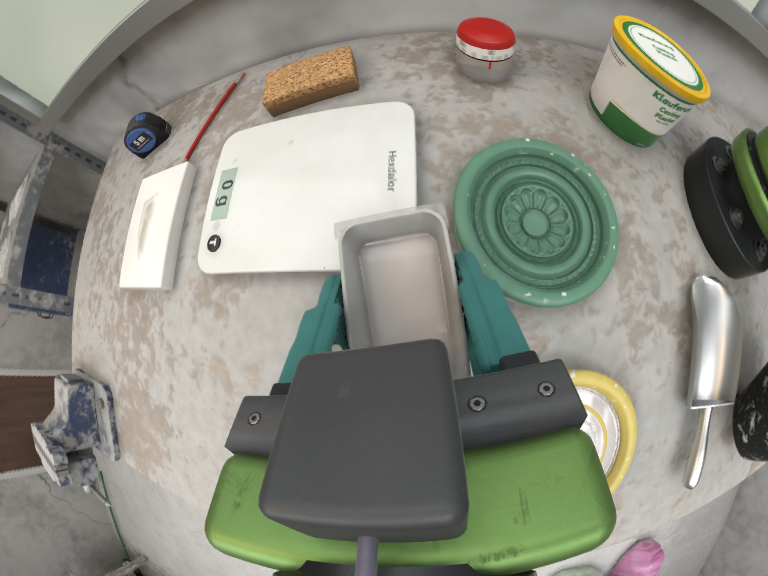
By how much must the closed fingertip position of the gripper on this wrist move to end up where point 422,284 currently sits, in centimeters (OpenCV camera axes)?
(1.1, 0.0, 0.0)

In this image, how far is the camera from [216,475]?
23.6 centimetres

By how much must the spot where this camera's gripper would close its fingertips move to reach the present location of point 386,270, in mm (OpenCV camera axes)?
(-9, -8, 3)

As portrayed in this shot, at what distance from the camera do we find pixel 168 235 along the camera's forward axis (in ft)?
0.877

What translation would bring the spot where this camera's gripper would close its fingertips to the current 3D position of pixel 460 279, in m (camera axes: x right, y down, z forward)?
(0.026, -0.002, -0.024)

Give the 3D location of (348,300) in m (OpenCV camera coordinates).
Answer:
(-0.017, 0.006, 0.139)

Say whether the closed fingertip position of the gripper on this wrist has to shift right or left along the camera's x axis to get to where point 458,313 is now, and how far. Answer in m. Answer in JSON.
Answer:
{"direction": "right", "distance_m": 0.023}

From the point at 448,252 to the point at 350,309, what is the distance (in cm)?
5.4

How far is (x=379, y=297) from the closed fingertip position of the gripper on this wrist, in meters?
0.015

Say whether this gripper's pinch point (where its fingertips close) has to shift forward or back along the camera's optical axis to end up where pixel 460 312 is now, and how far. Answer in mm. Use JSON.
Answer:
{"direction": "back", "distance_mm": 31}

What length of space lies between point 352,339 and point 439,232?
68 mm

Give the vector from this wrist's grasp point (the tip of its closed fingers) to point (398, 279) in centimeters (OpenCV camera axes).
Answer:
(-0.2, -0.3, 0.2)

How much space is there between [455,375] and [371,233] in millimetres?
89

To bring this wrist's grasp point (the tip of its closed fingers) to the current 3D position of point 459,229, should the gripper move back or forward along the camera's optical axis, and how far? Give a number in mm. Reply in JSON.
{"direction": "forward", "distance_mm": 45}

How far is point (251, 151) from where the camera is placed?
264 millimetres

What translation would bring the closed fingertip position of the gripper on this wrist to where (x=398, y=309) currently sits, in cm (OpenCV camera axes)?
(-0.2, 1.3, 0.1)

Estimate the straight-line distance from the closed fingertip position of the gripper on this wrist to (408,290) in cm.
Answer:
0.5

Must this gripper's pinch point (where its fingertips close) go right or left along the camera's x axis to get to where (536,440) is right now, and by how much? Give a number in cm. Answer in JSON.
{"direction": "right", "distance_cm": 2.3}

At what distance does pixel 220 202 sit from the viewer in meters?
0.260

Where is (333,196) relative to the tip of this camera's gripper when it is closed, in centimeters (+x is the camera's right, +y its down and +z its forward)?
(-5.3, -7.6, 7.9)
